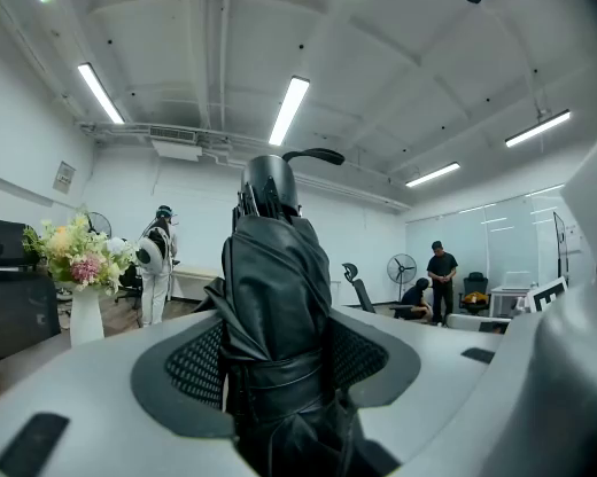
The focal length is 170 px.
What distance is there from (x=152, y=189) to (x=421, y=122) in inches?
209.67

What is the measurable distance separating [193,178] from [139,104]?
1727 millimetres

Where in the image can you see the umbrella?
(278, 288)

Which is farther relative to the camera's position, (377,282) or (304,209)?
(377,282)

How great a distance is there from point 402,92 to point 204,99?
114.70 inches

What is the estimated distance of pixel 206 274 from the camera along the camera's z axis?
2.195 metres

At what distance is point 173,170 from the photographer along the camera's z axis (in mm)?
2789

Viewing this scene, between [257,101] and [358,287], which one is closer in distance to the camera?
[358,287]

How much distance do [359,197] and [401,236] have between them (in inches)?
71.19

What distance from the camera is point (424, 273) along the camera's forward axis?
397.4 centimetres

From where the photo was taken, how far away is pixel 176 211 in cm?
276.3

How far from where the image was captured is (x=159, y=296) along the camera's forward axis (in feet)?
5.226

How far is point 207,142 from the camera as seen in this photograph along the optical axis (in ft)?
8.498

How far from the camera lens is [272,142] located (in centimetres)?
233.2

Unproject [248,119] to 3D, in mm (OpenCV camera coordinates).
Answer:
(-868, -2182, 2685)

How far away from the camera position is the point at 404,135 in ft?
9.867

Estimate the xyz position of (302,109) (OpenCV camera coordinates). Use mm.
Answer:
(126, -2211, 2557)
